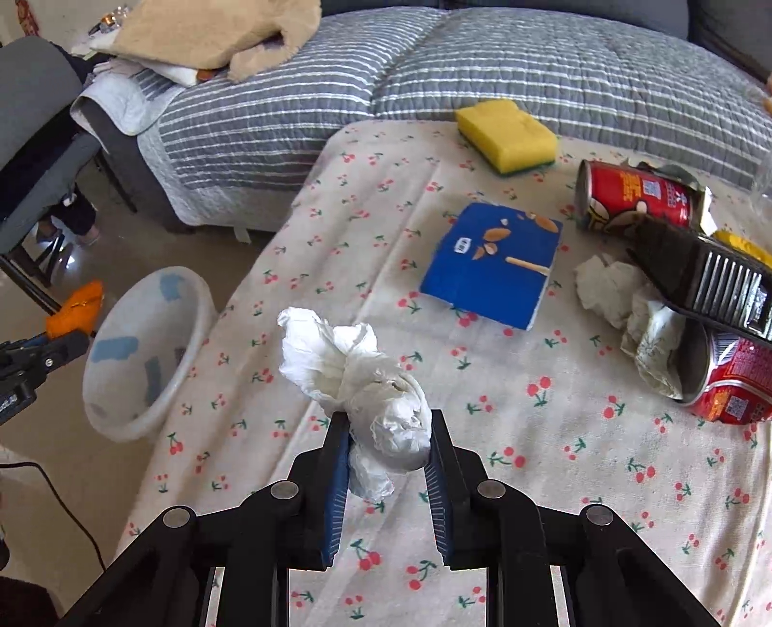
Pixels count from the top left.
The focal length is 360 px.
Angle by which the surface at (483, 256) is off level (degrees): 2
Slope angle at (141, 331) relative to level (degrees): 84
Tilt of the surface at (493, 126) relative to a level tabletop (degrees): 4
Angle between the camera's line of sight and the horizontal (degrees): 56
